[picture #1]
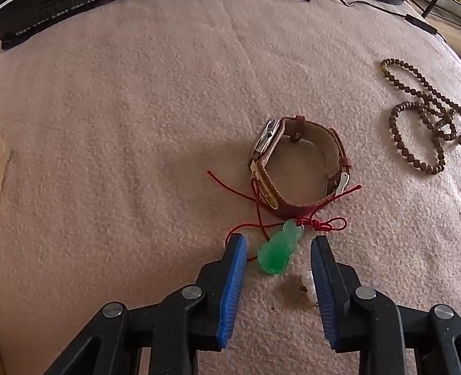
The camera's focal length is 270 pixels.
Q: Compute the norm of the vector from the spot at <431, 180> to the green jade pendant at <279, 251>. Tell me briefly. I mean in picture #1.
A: Somewhere around 5.5 inches.
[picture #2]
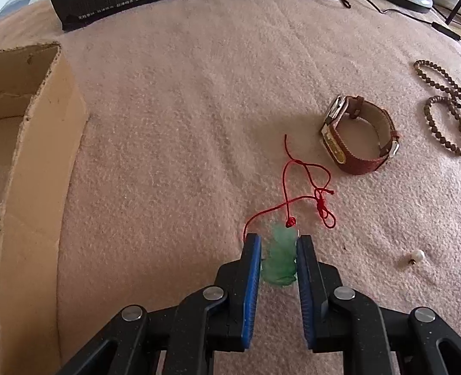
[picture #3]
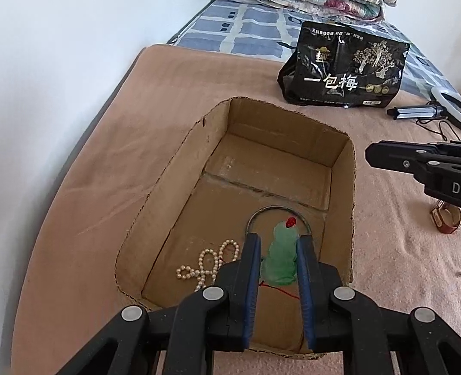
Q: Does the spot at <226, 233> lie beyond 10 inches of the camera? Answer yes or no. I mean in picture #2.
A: no
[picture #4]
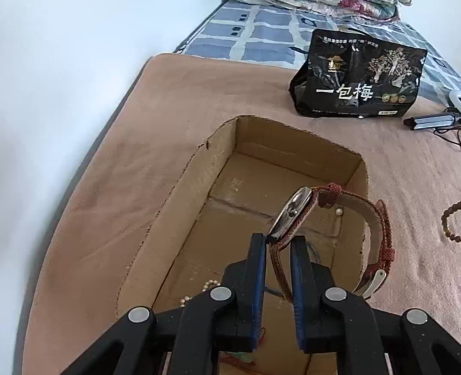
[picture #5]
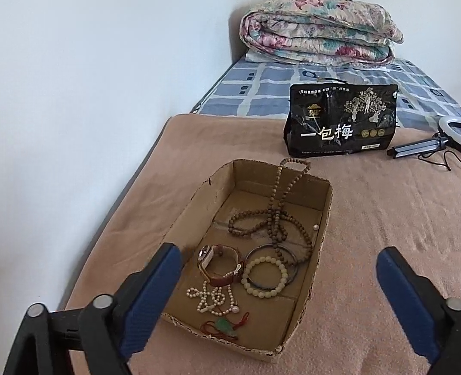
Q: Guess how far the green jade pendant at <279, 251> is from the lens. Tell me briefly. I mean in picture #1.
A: Approximately 5.0 inches.
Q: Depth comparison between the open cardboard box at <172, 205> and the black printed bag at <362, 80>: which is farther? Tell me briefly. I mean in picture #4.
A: My answer is the black printed bag.
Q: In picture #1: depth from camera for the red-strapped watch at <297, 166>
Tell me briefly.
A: Approximately 6.1 inches.
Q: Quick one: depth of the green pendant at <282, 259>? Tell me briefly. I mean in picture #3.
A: Roughly 4.5 inches.
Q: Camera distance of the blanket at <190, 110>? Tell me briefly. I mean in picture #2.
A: Around 6.9 inches.
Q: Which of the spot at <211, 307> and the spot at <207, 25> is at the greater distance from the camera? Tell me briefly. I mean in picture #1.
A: The spot at <207, 25> is the farther one.
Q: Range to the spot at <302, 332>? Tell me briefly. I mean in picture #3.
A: 8.3 inches.
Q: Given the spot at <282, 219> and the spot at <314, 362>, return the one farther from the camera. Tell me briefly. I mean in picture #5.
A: The spot at <282, 219> is the more distant one.
